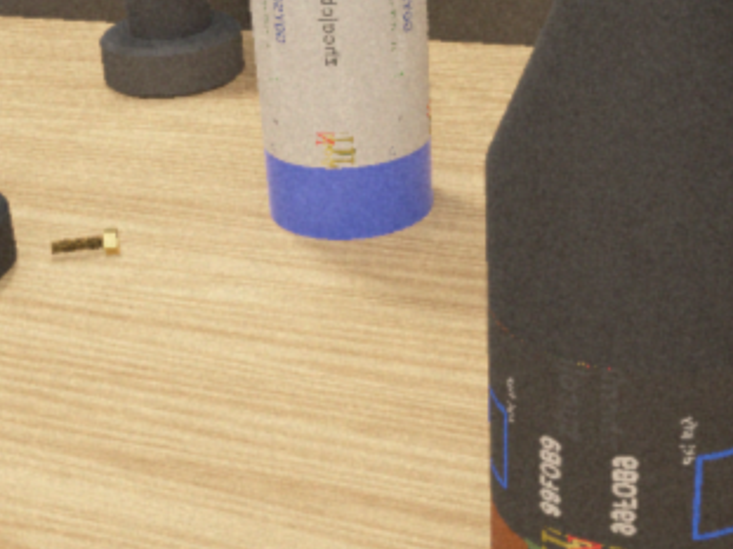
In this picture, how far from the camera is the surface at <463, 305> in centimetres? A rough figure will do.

roughly 68 cm

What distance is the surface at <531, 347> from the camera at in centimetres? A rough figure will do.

roughly 34 cm

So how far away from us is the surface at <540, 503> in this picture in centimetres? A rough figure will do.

roughly 36 cm

